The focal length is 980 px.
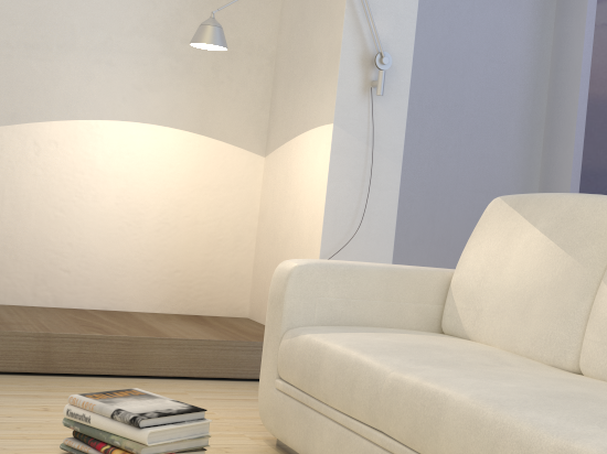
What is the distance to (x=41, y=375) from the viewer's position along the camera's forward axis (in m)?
3.67

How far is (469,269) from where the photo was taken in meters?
3.14

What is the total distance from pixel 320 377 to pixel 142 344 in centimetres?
129

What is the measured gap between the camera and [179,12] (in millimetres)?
4505

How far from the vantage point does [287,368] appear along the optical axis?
115 inches

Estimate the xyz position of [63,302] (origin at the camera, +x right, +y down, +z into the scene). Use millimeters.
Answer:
(-1074, 337, 4378)

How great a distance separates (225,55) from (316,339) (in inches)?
85.7

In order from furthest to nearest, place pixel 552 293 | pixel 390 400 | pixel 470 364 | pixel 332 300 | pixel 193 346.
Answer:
1. pixel 193 346
2. pixel 332 300
3. pixel 552 293
4. pixel 470 364
5. pixel 390 400

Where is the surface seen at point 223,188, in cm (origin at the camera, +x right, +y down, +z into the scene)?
(-38, -18, 466)

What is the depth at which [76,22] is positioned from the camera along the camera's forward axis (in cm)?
431

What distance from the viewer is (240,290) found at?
15.5 feet

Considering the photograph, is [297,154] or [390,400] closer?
[390,400]

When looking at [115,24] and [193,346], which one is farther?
[115,24]

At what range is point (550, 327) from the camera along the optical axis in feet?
8.96

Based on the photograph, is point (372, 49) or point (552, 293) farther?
point (372, 49)

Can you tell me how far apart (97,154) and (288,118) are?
35.0 inches

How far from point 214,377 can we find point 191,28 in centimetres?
165

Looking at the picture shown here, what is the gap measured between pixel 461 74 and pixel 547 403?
474 centimetres

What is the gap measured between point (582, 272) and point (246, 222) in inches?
89.2

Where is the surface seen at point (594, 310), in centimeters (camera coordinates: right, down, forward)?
(76, 22, 262)

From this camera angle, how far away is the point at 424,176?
6.50 meters

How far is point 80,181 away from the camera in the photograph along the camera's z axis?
14.3ft

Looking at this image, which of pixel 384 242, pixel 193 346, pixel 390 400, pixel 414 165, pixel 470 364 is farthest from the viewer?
pixel 414 165
